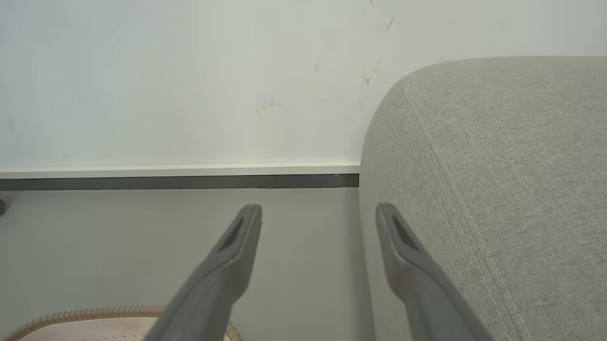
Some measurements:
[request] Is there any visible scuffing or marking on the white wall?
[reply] Yes, the white wall has a few faint marks on it.
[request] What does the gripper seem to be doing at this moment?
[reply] Hovering open, holding nothing
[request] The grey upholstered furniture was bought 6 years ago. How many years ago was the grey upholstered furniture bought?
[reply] It was bought 6 years ago.
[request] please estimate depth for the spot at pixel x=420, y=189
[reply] 8.7 in
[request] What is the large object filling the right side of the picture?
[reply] It is a piece of grey fabric-covered furniture, like a sofa or padded seat.
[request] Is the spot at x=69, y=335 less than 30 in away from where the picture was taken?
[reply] Yep
